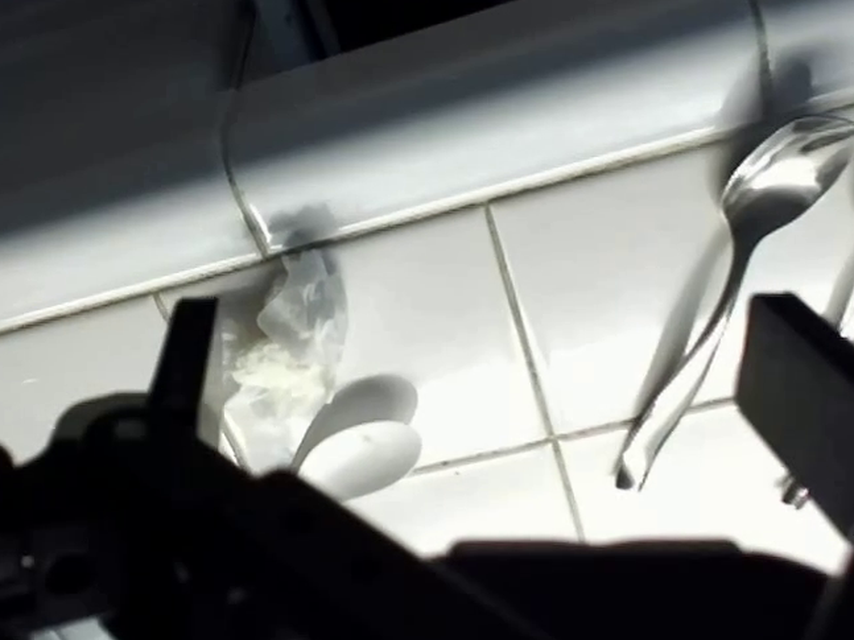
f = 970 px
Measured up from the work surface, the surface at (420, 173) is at 0.0 centimeters.
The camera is 25.6 centimeters above the work surface.
